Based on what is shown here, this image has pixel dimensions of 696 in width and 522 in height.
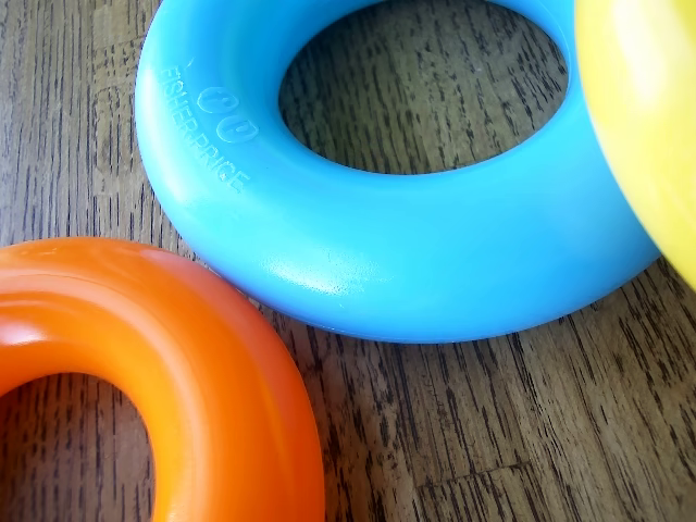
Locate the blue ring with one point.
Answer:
[370, 240]

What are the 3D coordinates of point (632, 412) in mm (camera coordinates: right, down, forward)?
(48, 27, 96)

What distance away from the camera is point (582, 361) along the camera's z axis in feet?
0.333

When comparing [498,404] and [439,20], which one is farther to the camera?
[439,20]

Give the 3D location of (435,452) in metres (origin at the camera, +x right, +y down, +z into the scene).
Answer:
(0.016, 0.035, 0.099)

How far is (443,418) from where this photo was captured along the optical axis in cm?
10.1

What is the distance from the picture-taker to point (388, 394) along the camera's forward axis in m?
0.105

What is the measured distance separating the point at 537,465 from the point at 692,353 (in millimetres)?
33

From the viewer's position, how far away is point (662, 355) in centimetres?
10.0

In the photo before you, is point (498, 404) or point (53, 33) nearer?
point (498, 404)

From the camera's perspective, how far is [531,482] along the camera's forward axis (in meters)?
0.094

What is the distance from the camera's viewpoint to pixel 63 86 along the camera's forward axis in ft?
0.520

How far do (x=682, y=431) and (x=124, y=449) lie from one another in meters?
0.098

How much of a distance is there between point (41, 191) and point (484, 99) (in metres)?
0.109

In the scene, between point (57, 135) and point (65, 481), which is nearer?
point (65, 481)

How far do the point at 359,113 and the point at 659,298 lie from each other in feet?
0.247

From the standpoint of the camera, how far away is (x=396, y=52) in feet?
0.477

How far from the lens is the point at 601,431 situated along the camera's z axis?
96 millimetres

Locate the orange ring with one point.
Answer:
(164, 360)

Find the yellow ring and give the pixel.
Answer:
(642, 109)
